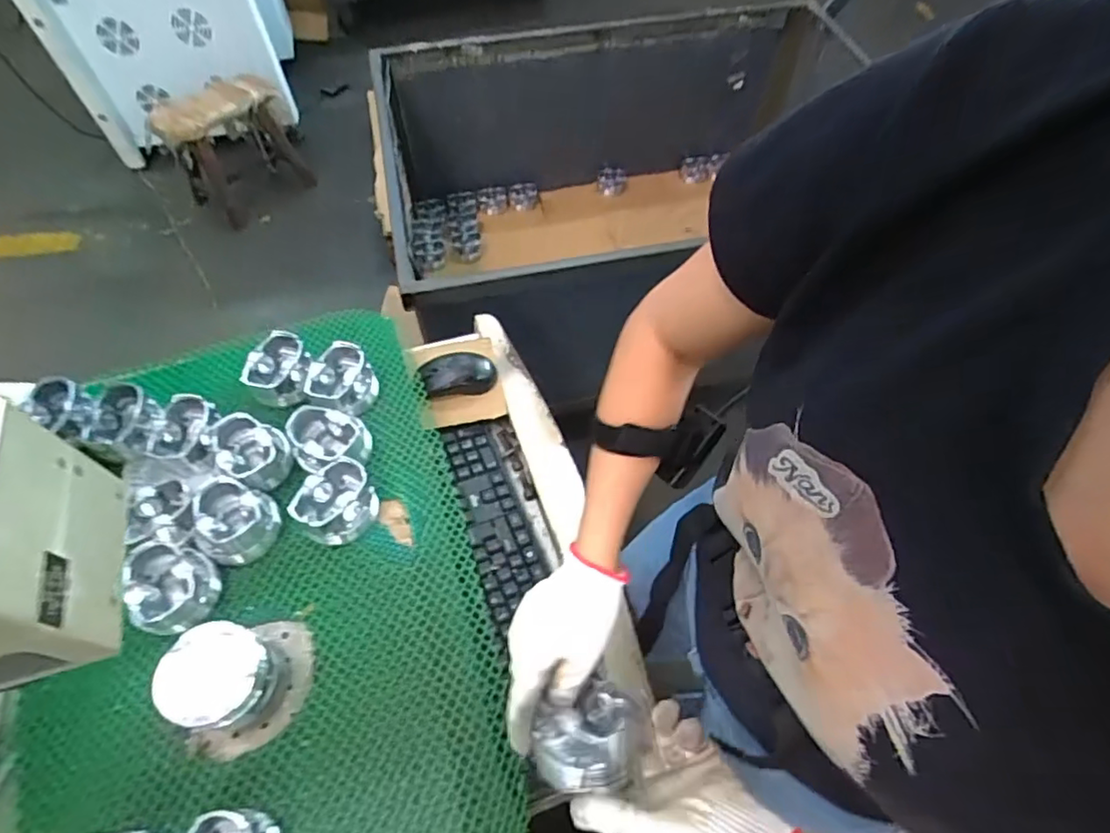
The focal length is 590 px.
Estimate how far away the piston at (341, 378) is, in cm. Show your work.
Endpoints: (307, 371), (379, 392)
Physical size ≈ 9.2 cm
Size in pixels = √((379 - 307)² + (392 - 371)²) = 75 px
Distance = focal length × physical size / size in pixels = 590 × 9.2 / 75 = 72.4 cm
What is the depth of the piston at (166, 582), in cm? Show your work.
Endpoints: (122, 587), (222, 587)
Physical size ≈ 9.9 cm
Size in pixels = 222 - 122 = 100 px
Distance = focal length × physical size / size in pixels = 590 × 9.9 / 100 = 58.4 cm
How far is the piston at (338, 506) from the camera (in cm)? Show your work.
Endpoints: (366, 469), (304, 532)
Physical size ≈ 9.5 cm
Size in pixels = √((366 - 304)² + (532 - 469)²) = 88 px
Distance = focal length × physical size / size in pixels = 590 × 9.5 / 88 = 63.7 cm
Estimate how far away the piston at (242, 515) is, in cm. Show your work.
Endpoints: (226, 476), (226, 566)
Physical size ≈ 9.6 cm
Size in pixels = 566 - 476 = 90 px
Distance = focal length × physical size / size in pixels = 590 × 9.6 / 90 = 62.9 cm
